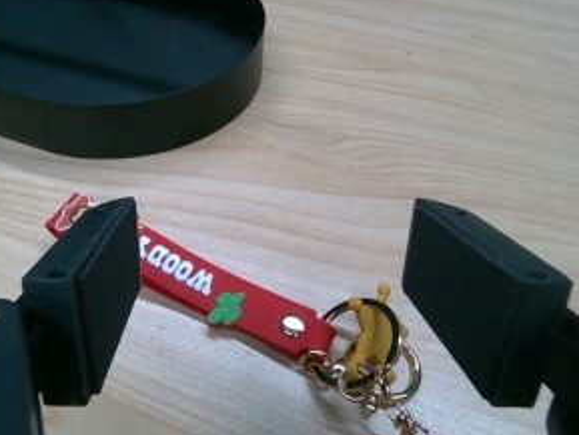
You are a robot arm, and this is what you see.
**Question:** Would you say point x=329, y=305 or point x=103, y=241 is farther from the camera?
**Answer:** point x=329, y=305

**Question:** How far is point x=219, y=37 located from the red key strap at x=215, y=291 in centimetres?
**Answer:** 18.0 centimetres

**Question:** Need to know the nearer one: point x=219, y=37 or the red key strap at x=215, y=291.
**Answer:** the red key strap at x=215, y=291

**Question:** Tell me which of point x=119, y=99 and point x=97, y=23 is more distant from the lens.
**Answer:** point x=97, y=23

**Question:** Which one's further back, point x=99, y=89 or point x=251, y=273?
**Answer:** point x=99, y=89

**Question:** How far are point x=103, y=241 and point x=251, y=273 from each other in centimetres?
**Answer:** 8.6 centimetres

